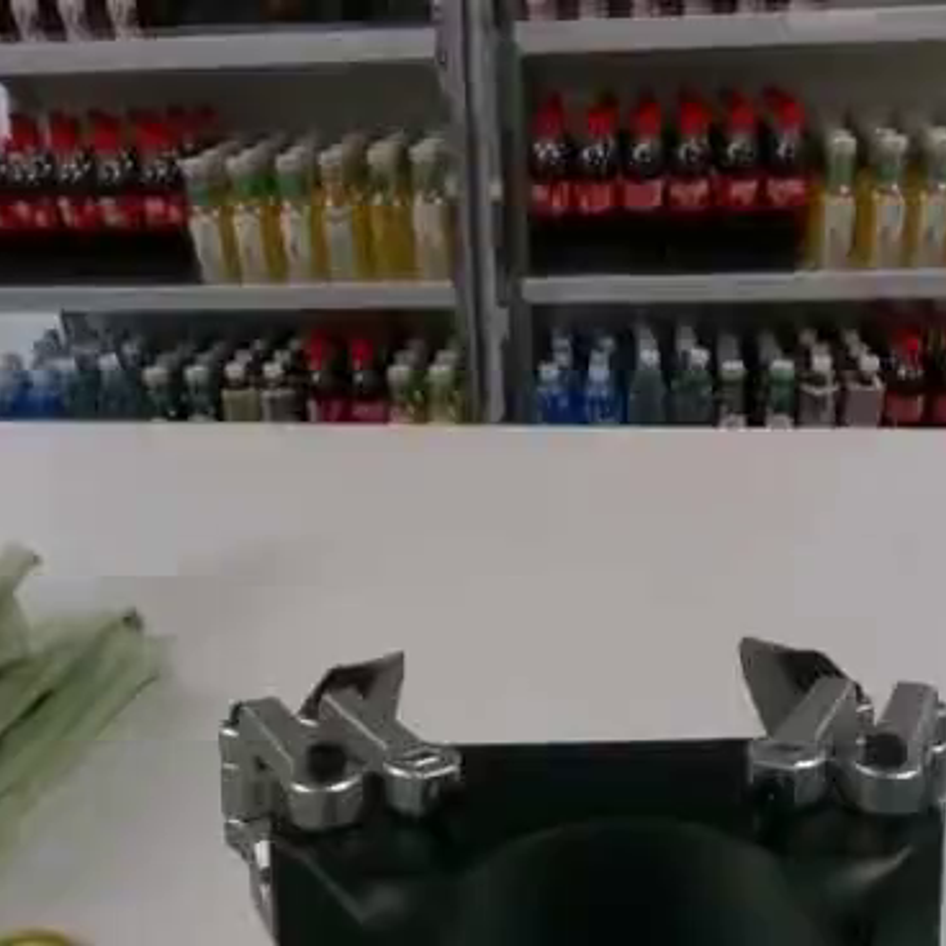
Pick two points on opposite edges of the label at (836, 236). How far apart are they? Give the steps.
Physical size ≈ 10.6 cm
Edges: (836, 196), (836, 268)
Apparent size = 268 - 196 = 72 px
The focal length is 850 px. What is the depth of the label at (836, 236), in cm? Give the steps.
Distance = focal length * physical size / apparent size = 850 * 10.6 / 72 = 125.1 cm
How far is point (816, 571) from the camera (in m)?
0.491
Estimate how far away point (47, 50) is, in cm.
125.8
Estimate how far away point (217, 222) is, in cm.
135.1
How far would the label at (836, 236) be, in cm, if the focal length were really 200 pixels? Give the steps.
Distance = focal length * physical size / apparent size = 200 * 10.6 / 72 = 29.4 cm
